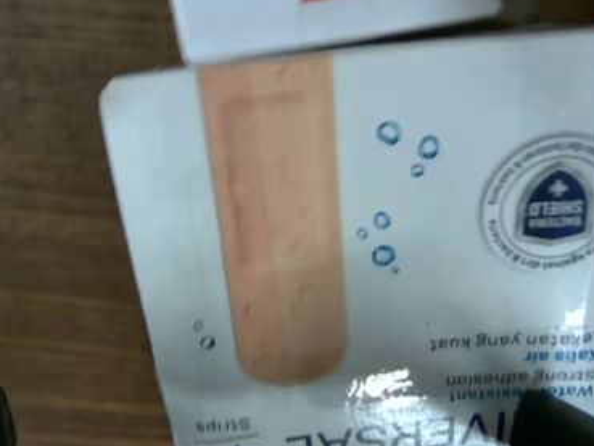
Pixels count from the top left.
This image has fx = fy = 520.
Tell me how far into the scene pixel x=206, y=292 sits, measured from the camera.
Roughly 0.087 metres from the viewpoint.

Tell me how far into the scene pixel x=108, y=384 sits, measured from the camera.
Roughly 0.129 metres from the viewpoint.

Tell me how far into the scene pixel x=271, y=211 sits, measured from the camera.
Roughly 0.083 metres from the viewpoint.

